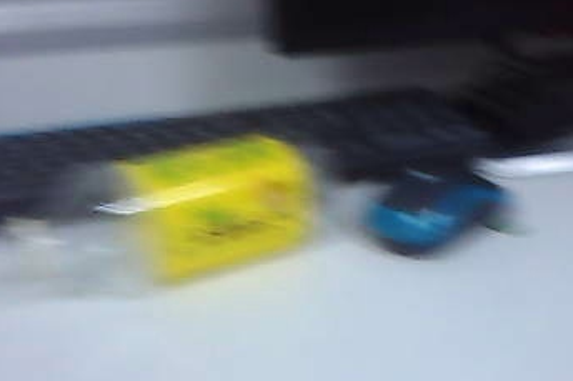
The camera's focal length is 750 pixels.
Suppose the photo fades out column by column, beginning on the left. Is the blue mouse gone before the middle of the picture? No
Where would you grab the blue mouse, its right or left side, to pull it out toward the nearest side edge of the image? Right
